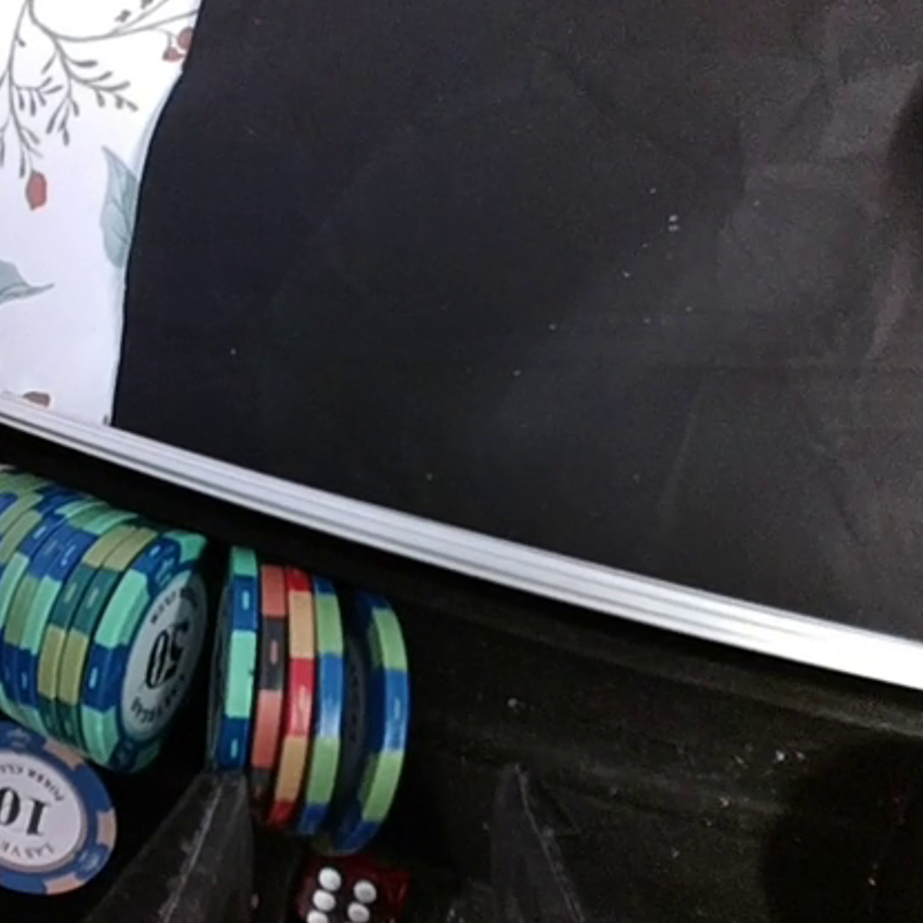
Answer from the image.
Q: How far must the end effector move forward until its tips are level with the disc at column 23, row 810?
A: About 16 millimeters, forward only.
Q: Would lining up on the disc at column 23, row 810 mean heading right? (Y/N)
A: N.
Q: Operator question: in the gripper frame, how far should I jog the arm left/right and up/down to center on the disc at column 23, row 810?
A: The gripper should go 68 millimeters left and 36 millimeters down.
